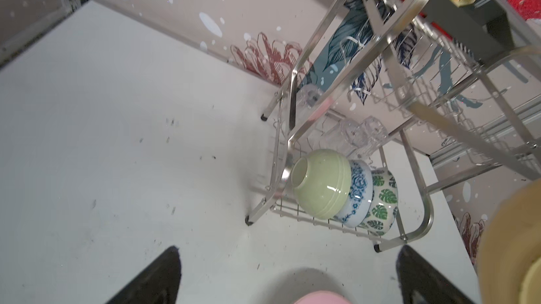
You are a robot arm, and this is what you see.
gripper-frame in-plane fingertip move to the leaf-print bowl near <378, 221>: Right 16cm / down 22cm
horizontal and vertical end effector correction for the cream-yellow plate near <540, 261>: Right 17cm / down 5cm
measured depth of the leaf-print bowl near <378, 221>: 39cm
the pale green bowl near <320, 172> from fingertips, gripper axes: Right 6cm / down 13cm / forward 22cm
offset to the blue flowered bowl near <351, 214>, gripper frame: Right 11cm / down 20cm / forward 21cm
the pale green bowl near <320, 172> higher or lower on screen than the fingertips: Higher
